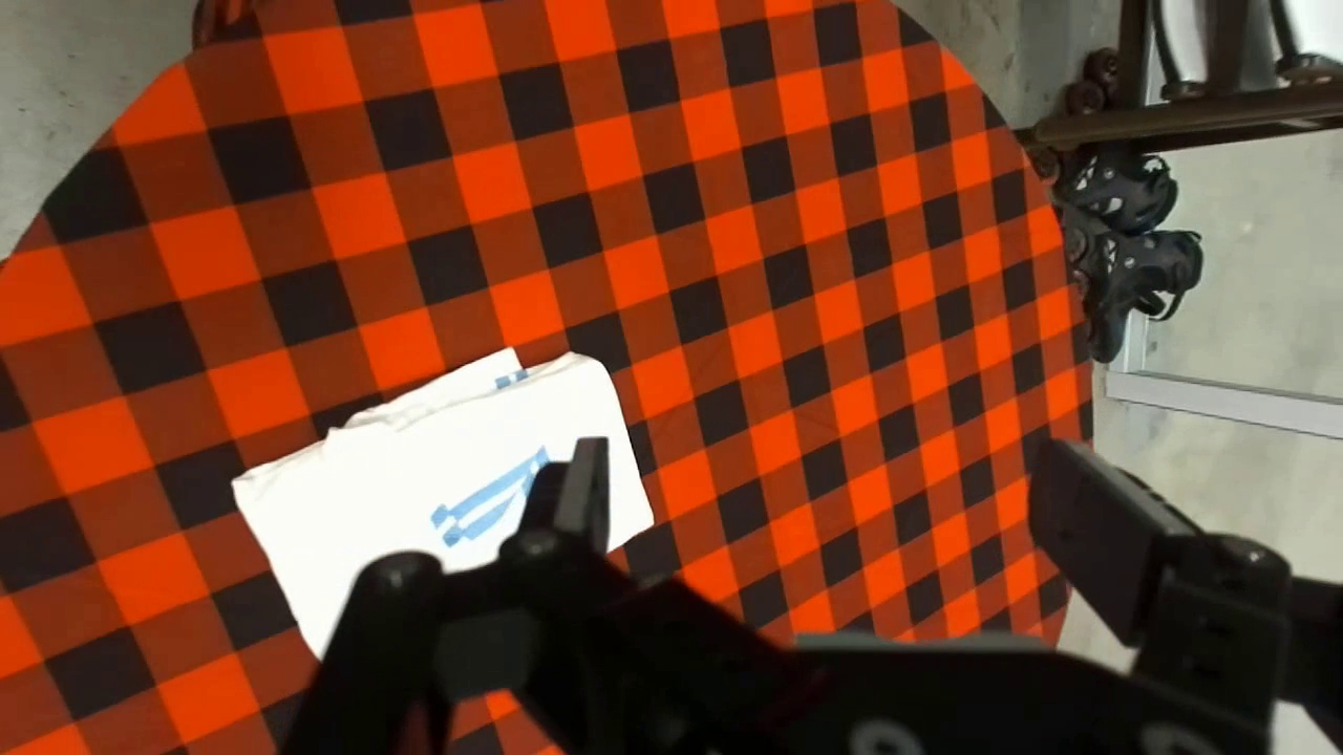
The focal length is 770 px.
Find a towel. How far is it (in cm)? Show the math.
Pixel: (368, 516)
Endpoints: (267, 558), (624, 425)
Size in the image = sqrt((624 - 267)^2 + (558 - 425)^2) = 381 px
Real size: about 22.7 cm
Distance from the camera = focal length * real size / size in the image = 770 * 22.7 / 381 = 45.9 cm
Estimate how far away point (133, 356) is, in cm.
40.0
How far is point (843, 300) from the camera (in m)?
0.593
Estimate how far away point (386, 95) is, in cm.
43.6
